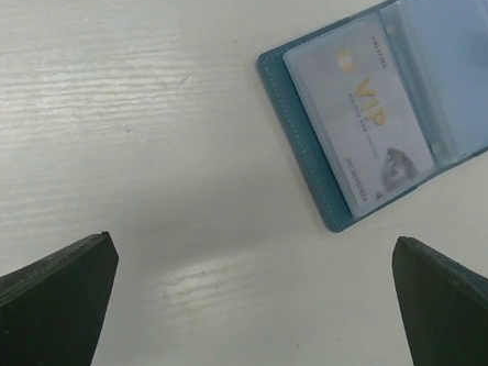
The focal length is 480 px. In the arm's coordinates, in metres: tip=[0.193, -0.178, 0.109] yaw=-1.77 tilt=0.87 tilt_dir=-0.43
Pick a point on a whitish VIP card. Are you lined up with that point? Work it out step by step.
Whitish VIP card: pixel (343, 65)
Where the gripper would land if it went straight down: (211, 212)
Offset right in the picture: about 0.069 m
Offset up in the picture: about 0.078 m
Picture right, in the arm's axes = (cos(yaw), sin(yaw)) = (cos(-1.77), sin(-1.77)) = (-0.198, -0.980)
Picture up, in the arm's axes = (-sin(yaw), cos(yaw)) = (0.980, -0.198)
Move = offset right * picture right + offset up * picture up = 0.069 * (-0.198, -0.980) + 0.078 * (0.980, -0.198) = (0.063, -0.083) m
Goal = tip + move = (0.193, -0.178) + (0.063, -0.083) = (0.256, -0.261) m
Length of the move = sqrt(0.063^2 + (-0.083)^2) = 0.104 m
Lined up (within 0.02 m)? 0.104 >= 0.02, so no
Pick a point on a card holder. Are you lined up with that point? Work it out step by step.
Card holder: pixel (401, 89)
Where the gripper would land if it went straight down: (211, 212)
Offset right in the picture: about 0.105 m
Offset up in the picture: about 0.067 m
Picture right, in the arm's axes = (cos(yaw), sin(yaw)) = (cos(-1.77), sin(-1.77)) = (-0.198, -0.980)
Picture up, in the arm's axes = (-sin(yaw), cos(yaw)) = (0.980, -0.198)
Move = offset right * picture right + offset up * picture up = 0.105 * (-0.198, -0.980) + 0.067 * (0.980, -0.198) = (0.045, -0.116) m
Goal = tip + move = (0.193, -0.178) + (0.045, -0.116) = (0.238, -0.294) m
Length of the move = sqrt(0.045^2 + (-0.116)^2) = 0.124 m
Lined up (within 0.02 m)? 0.124 >= 0.02, so no
